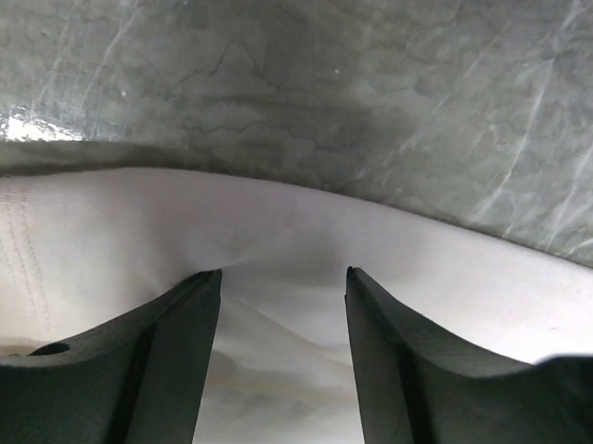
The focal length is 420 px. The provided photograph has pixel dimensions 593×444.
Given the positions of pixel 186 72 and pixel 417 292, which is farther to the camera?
pixel 417 292

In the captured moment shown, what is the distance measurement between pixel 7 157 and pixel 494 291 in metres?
0.19

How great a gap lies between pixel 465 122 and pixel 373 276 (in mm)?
66

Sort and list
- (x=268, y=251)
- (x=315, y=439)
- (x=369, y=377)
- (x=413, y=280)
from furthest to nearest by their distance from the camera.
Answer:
(x=315, y=439), (x=413, y=280), (x=268, y=251), (x=369, y=377)

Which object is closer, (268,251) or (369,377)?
(369,377)

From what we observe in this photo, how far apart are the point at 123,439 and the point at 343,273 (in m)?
0.10

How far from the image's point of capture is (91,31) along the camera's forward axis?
110mm

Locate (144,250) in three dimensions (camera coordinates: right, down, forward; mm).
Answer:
(-51, 10, 139)

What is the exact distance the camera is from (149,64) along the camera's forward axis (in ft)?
0.38

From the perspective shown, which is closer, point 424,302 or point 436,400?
point 436,400

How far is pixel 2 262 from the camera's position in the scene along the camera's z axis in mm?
131

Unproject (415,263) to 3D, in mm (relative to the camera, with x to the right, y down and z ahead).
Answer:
(47, 17, 166)

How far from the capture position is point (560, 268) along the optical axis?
187mm

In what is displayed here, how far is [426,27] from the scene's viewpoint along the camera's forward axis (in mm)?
127

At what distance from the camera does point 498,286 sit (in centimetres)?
18.2

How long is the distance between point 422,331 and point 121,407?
0.197ft

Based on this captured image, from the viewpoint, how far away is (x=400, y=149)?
144 mm

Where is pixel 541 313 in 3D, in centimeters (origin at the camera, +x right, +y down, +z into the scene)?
(11.7, 4.3, 19.6)

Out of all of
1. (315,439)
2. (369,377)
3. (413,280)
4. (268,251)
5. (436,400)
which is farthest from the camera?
(315,439)

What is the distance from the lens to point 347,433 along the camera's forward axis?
0.20 metres

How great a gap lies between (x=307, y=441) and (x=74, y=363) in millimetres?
168

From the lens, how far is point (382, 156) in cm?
14.4

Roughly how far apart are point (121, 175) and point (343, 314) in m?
0.10
